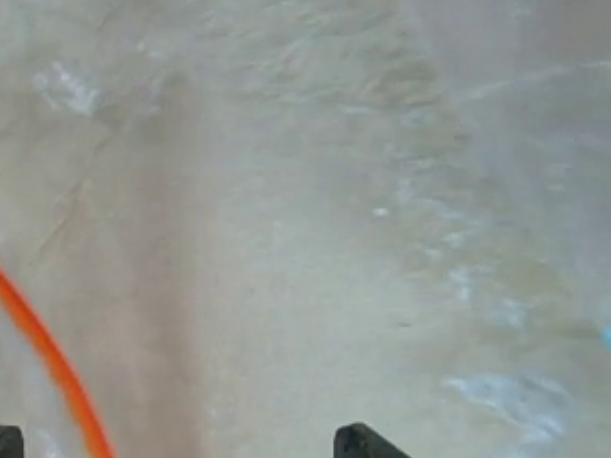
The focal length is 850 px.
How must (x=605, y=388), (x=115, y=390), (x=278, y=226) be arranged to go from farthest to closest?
1. (x=115, y=390)
2. (x=278, y=226)
3. (x=605, y=388)

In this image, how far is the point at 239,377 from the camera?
0.822 ft

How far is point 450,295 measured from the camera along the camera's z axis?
23.1 cm

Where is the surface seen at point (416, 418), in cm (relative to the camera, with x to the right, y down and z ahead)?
(3.0, 5.2, 23.5)

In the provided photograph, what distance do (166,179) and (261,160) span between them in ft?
0.10

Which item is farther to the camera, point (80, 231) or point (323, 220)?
point (80, 231)

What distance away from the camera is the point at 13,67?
266mm

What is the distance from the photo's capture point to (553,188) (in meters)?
0.22

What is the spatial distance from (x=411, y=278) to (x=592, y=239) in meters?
0.04

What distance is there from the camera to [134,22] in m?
0.25

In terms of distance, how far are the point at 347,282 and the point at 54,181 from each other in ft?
0.32

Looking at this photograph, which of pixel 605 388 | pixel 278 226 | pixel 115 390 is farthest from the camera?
pixel 115 390

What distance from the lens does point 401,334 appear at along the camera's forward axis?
23.5 centimetres

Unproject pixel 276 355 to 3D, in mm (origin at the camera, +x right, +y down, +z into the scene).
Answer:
(-9, 37, 246)

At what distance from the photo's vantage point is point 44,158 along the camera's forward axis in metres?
0.27

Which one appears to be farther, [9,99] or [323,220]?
[9,99]

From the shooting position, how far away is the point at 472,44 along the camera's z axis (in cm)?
22.5

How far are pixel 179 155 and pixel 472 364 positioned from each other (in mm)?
102

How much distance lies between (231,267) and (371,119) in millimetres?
57

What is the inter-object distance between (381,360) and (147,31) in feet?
0.38

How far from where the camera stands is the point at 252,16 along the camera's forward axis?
0.24 metres

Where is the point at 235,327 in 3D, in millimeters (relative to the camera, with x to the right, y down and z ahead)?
(-21, 29, 249)

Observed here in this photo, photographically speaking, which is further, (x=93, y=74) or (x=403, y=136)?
(x=93, y=74)
